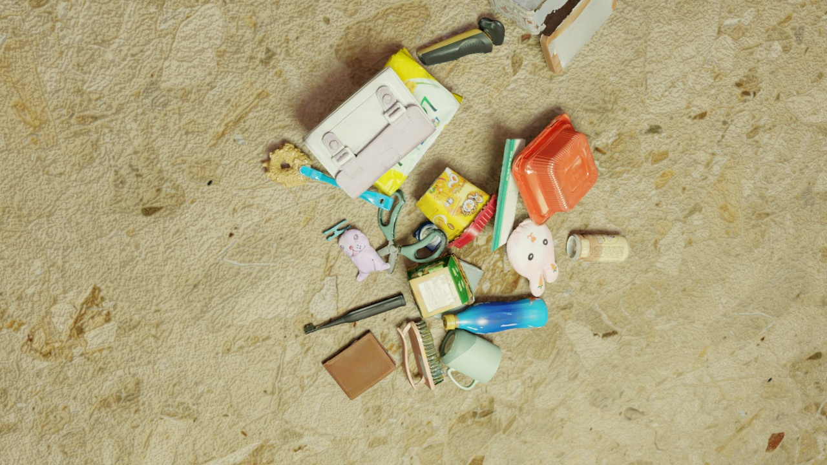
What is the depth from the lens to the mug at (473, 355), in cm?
122.6
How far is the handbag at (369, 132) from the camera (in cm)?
103.4
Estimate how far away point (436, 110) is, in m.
1.079
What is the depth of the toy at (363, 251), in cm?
116.9
